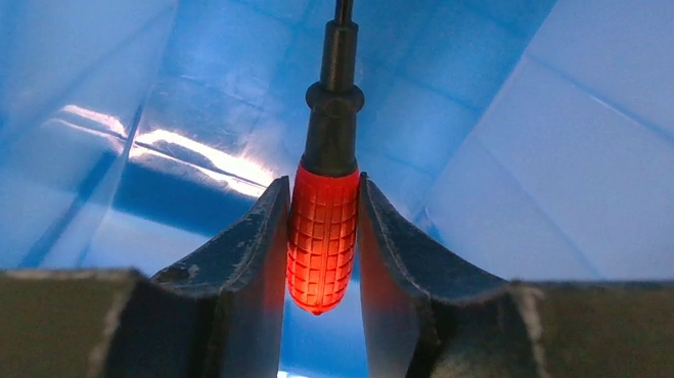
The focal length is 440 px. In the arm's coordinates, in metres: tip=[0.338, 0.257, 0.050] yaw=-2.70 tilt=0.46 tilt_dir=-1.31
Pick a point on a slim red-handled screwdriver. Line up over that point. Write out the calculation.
Slim red-handled screwdriver: pixel (322, 224)
Going straight down, the gripper lands at: (323, 187)
Gap right in the picture ≈ -0.002 m
Gap up in the picture ≈ 0.003 m
Picture right, in the arm's axes = (cos(yaw), sin(yaw)) = (cos(-2.70), sin(-2.70)) = (-0.904, -0.427)
Picture up, in the arm's axes = (-sin(yaw), cos(yaw)) = (0.427, -0.904)
Move = gap right · picture right + gap up · picture up = -0.002 · (-0.904, -0.427) + 0.003 · (0.427, -0.904) = (0.003, -0.002) m
Target = tip + move = (0.338, 0.257) + (0.003, -0.002) = (0.341, 0.255) m
Distance to move = √(0.003² + (-0.002)²) = 0.004 m
Lined up already (within 0.02 m)? 0.004 < 0.02, so yes
